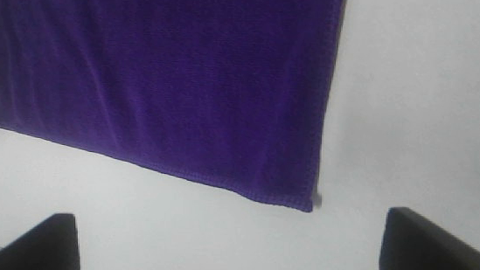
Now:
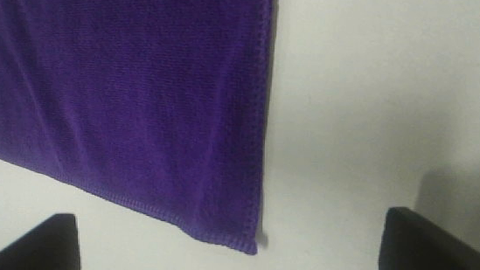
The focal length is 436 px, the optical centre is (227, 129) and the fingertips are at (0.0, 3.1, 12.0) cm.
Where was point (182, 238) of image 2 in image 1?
[238, 202]
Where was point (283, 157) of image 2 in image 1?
[342, 127]
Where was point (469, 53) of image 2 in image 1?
out of view
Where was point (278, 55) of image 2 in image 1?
[344, 39]
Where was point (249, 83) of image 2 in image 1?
[316, 63]
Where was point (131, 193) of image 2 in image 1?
[189, 165]
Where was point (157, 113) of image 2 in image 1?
[223, 92]
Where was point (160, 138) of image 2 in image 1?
[224, 114]
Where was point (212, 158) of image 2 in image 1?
[278, 127]
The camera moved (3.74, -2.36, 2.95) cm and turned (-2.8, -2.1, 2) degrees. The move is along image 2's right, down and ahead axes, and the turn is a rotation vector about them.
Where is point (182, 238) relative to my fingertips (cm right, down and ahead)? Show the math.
Same point in image 1: (238, 202)
Lens distortion: small
Without the rotation = (238, 202) rotated by (2.8, 2.1, -2) degrees = (256, 180)
Parallax in x = 256 - 182 = 74 px
Pixels from centre = 256 - 227 = 29 px
Depth = (focal length · move right - pixels from centre · move ahead) / parallax = (436 · 3.74 - 29 · 2.95) / 74 = (1630.64 - 85.55) / 74 = 1545.09 / 74 = 20.9 cm
Right of the camera = (x - centre x) · depth / focal length = (182 - 227) · 20.9 / 436 = -2.2 cm
Down from the camera = (y - centre y) · depth / focal length = (238 - 129) · 20.9 / 436 = 5.2 cm
Offset = (right, down, depth) - fingertips = (-2.2, 5.2, 20.9) - (0.0, 3.1, 12.0) = (-2.2, 2.1, 8.9) cm
If I closed now, would that point be between the fingertips? no
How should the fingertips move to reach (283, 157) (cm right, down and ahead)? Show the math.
Same point in image 1: (342, 127)
Lens distortion: small
Without the rotation = (342, 127) rotated by (2.8, 2.1, -2) degrees = (359, 101)
Parallax in x = 359 - 283 = 76 px
Pixels from centre = 359 - 227 = 132 px
Depth = (focal length · move right - pixels from centre · move ahead) / parallax = (436 · 3.74 - 132 · 2.95) / 76 = (1630.64 - 389.4) / 76 = 1241.24 / 76 = 16.3 cm
Right of the camera = (x - centre x) · depth / focal length = (283 - 227) · 16.3 / 436 = 2.1 cm
Down from the camera = (y - centre y) · depth / focal length = (157 - 129) · 16.3 / 436 = 1.0 cm
Offset = (right, down, depth) - fingertips = (2.1, 1.0, 16.3) - (0.0, 3.1, 12.0) = (2.1, -2.1, 4.3) cm
If I closed now, would that point be between the fingertips? no
